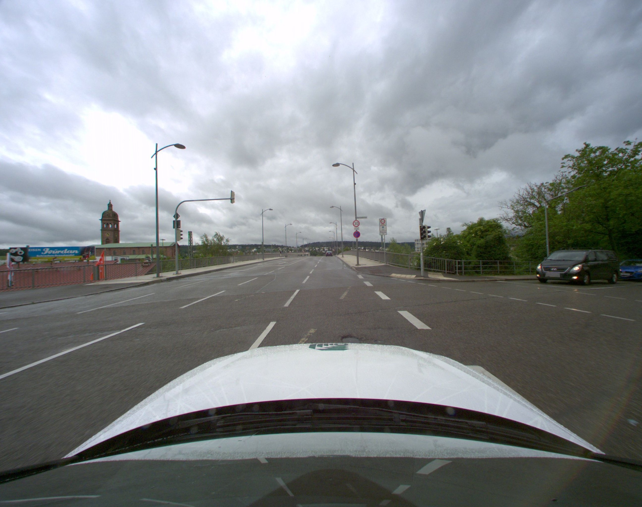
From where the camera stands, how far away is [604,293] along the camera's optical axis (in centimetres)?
909

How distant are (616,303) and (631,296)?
246 centimetres

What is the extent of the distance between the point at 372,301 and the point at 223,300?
16.0 feet

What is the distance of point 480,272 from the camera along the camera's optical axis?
1862cm

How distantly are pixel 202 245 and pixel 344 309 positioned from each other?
4892cm

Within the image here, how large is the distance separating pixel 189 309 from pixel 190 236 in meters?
32.8

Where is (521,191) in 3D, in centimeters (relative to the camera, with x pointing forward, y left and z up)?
(3331, -2726, 829)

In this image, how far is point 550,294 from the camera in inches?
344

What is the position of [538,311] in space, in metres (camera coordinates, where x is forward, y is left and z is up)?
(6.12, -5.44, -1.50)

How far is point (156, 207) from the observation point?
15.4 metres

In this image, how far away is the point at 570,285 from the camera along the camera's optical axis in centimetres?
1165

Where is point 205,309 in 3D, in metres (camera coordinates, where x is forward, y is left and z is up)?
(6.77, 3.37, -1.59)

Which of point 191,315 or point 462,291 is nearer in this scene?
point 191,315

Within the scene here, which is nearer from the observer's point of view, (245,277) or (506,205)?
(245,277)

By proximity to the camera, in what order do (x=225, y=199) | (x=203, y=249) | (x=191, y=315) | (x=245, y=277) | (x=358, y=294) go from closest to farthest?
(x=191, y=315) → (x=358, y=294) → (x=245, y=277) → (x=225, y=199) → (x=203, y=249)

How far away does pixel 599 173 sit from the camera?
21690 mm

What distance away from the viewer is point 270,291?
965 cm

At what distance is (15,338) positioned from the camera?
4816mm

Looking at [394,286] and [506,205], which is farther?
[506,205]

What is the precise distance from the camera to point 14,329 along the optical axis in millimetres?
5604

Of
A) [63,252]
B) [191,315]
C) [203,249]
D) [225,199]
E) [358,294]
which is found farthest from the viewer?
[203,249]

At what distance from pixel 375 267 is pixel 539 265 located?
9.58 metres

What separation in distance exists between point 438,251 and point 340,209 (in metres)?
24.7
